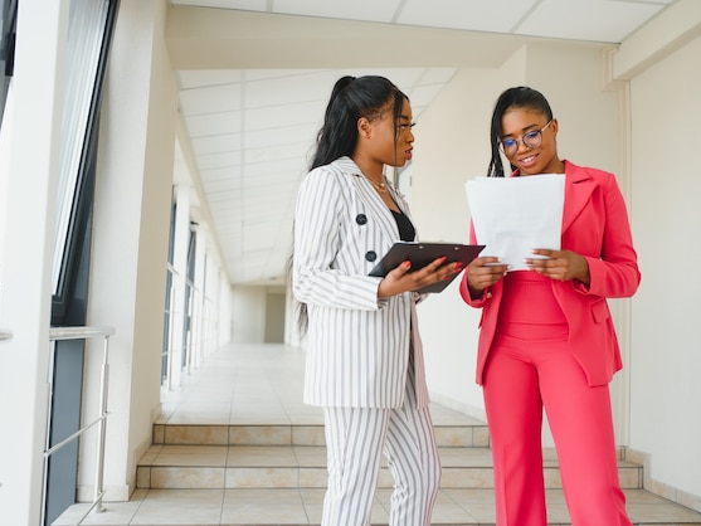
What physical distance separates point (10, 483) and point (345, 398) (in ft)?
3.37

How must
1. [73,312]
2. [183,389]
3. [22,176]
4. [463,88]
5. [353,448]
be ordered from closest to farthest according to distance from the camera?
[353,448] < [22,176] < [73,312] < [463,88] < [183,389]

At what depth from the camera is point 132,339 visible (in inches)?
130

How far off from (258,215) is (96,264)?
6.88 m

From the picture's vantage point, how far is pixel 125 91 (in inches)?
133

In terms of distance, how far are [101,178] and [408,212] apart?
6.33 feet

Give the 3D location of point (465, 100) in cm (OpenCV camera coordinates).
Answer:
(87, -124, 531)

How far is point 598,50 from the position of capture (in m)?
4.20

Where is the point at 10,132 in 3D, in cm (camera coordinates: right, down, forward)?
(-101, -39, 208)

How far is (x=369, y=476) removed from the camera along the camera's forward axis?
5.28ft

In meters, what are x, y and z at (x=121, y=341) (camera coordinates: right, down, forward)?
(-1.07, 0.37, 3.28)

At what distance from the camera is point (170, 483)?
11.8ft

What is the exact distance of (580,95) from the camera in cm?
418

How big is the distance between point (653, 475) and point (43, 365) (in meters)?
3.18

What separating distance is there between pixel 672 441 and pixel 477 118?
2527 mm

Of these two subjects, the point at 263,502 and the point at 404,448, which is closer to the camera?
the point at 404,448

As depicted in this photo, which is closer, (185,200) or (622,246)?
(622,246)

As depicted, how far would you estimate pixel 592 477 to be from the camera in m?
1.64

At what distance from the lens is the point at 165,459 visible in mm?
3727

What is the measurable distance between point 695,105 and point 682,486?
1918 millimetres

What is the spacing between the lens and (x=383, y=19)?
3.93m

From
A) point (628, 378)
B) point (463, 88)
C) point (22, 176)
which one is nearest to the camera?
point (22, 176)

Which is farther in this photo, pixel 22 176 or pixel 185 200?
pixel 185 200
